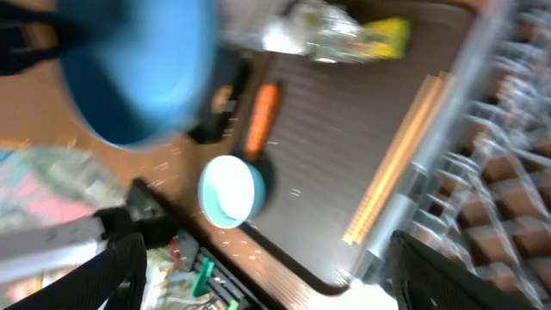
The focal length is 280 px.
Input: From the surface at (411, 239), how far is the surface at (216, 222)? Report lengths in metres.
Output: 0.435
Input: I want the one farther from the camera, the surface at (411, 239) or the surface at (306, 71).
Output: surface at (306, 71)
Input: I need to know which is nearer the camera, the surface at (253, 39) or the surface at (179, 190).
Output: surface at (253, 39)
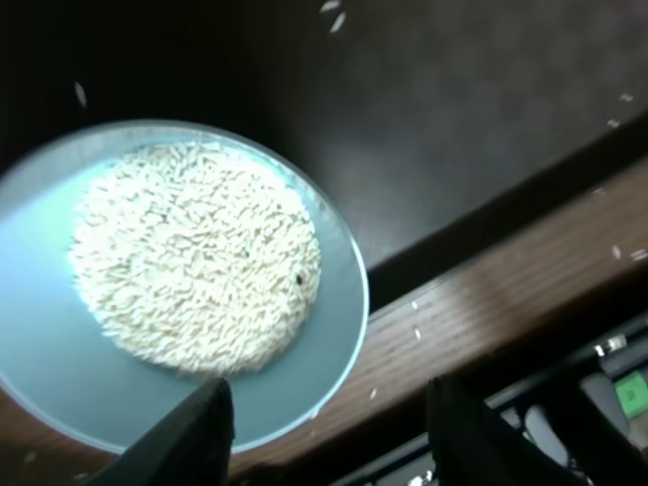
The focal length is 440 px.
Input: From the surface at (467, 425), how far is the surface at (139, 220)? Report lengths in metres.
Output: 0.133
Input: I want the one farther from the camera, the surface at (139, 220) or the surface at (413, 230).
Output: surface at (413, 230)
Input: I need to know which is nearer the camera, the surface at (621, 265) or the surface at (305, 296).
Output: surface at (305, 296)
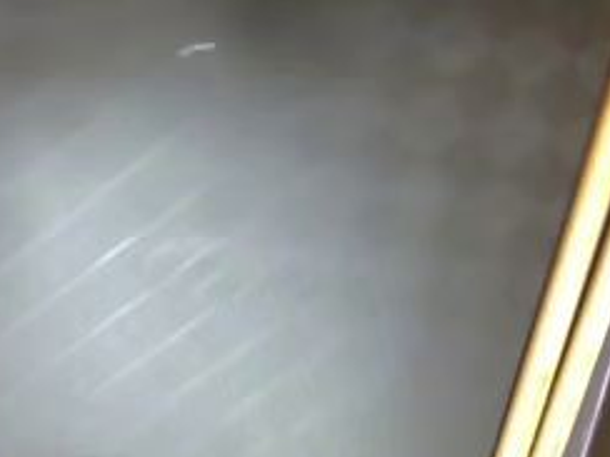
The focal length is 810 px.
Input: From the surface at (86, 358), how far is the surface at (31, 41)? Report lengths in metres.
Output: 0.074
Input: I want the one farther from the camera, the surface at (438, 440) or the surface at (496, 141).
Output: surface at (438, 440)
